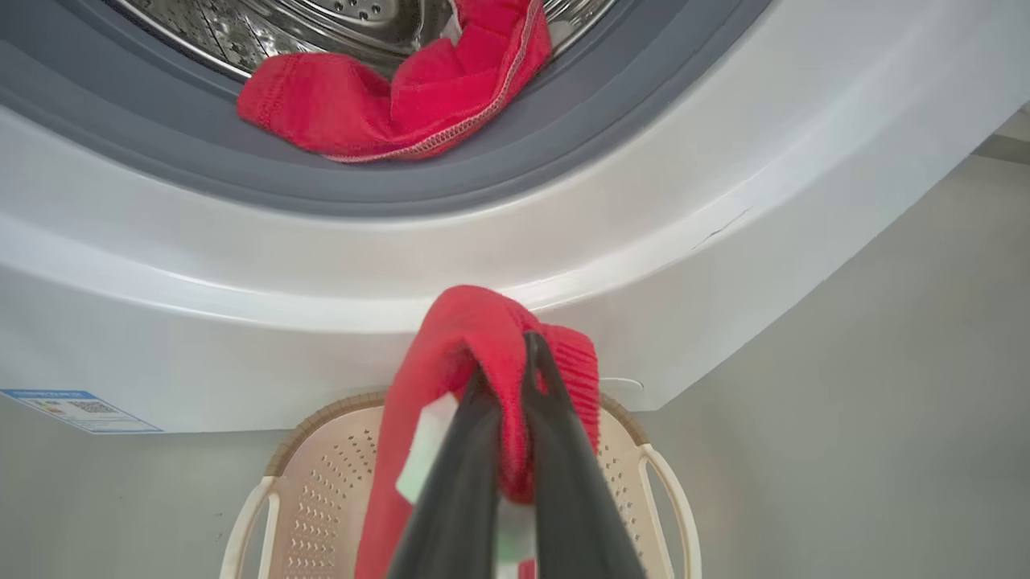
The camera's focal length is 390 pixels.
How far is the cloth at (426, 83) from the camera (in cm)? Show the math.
Actual size ≈ 14.3 cm
Opposite edges: (270, 130), (550, 47)
Size in the image = √((550 − 270)² + (130 − 47)²) = 292 px
Distance = focal length × actual size ÷ size in the image = 390 × 14.3 ÷ 292 = 19.1 cm
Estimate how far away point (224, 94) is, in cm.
18.8
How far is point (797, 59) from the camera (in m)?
0.154
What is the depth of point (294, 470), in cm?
28.9
